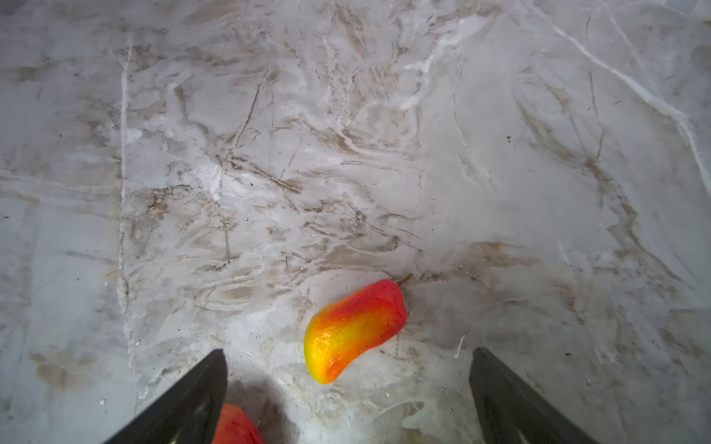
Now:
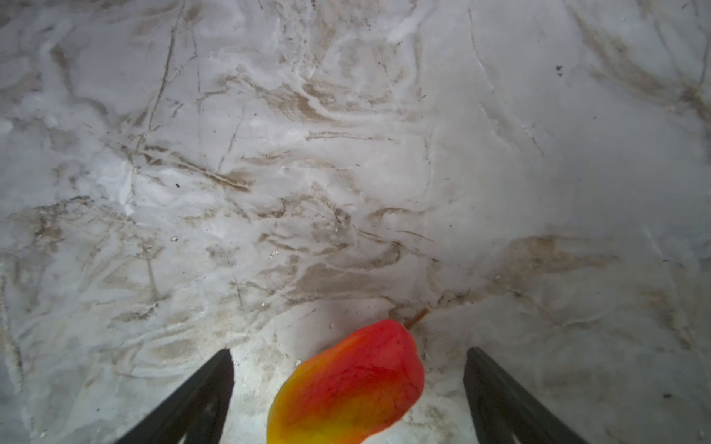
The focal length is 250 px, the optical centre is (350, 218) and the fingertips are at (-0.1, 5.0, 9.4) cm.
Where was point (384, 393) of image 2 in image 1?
[382, 314]
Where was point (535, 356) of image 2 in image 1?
[482, 320]
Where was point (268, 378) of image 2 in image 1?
[301, 318]
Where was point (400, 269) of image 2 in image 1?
[396, 254]
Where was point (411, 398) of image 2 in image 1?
[398, 322]
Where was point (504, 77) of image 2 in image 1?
[473, 139]
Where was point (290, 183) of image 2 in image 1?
[327, 191]
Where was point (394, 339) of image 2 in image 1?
[390, 286]
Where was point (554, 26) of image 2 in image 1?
[507, 111]
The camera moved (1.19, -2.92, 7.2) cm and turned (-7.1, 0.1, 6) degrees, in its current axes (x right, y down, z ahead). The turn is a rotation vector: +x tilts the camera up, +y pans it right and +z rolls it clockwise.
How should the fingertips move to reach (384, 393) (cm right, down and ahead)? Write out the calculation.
Same point in image 1: (382, 314)
Lens distortion: small
Corrected for the turn = (382, 314) rotated by (7.1, -0.1, -6) degrees = (388, 276)
Disparity in y = 276 − 393 = -117 px
Pixels from centre = 276 − 218 = 58 px
Depth = (focal length × move down − pixels from centre × move ahead) ÷ disparity = (250 × (-2.92) − 58 × 7.2) ÷ (-117) = (-730 − 417.6) ÷ (-117) = -1147.6 ÷ (-117) = 9.8 cm
Right of the camera ≈ 1.3 cm
Down from the camera ≈ 6.4 cm
Offset = (right, down, depth) − fingertips = (1.3, 6.4, 9.8) − (-0.1, 5.0, 9.4) = (1.4, 1.4, 0.4) cm
Is that point where the fingertips would close? maybe
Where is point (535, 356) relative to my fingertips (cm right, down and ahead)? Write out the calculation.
Same point in image 1: (482, 320)
Lens distortion: small
Corrected for the turn = (482, 320) rotated by (7.1, -0.1, -6) degrees = (484, 272)
Disparity in y = 272 − 356 = -84 px
Pixels from centre = 272 − 218 = 54 px
Depth = (focal length × move down − pixels from centre × move ahead) ÷ disparity = (250 × (-2.92) − 54 × 7.2) ÷ (-84) = (-730 − 388.8) ÷ (-84) = -1118.8 ÷ (-84) = 13.3 cm
Right of the camera ≈ 9.8 cm
Down from the camera ≈ 6.9 cm
Offset = (right, down, depth) − fingertips = (9.8, 6.9, 13.3) − (-0.1, 5.0, 9.4) = (9.9, 1.9, 3.9) cm
Is that point where the fingertips would close? no
